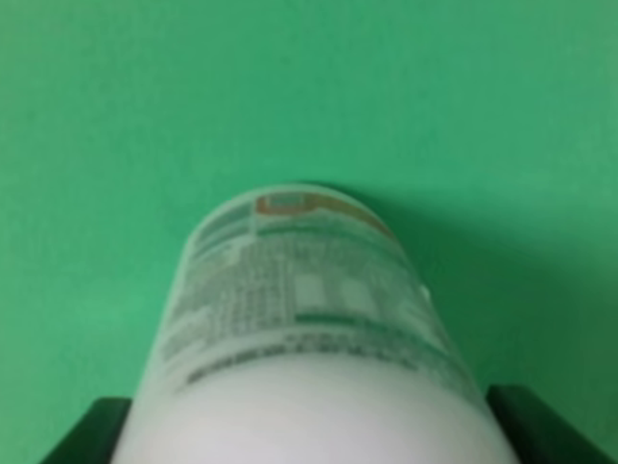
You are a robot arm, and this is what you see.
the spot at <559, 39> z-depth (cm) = 19.8
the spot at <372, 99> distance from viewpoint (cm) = 19.9
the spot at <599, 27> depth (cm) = 19.8
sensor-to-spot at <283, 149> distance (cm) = 20.1
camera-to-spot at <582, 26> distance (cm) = 19.8
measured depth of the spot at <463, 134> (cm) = 20.3
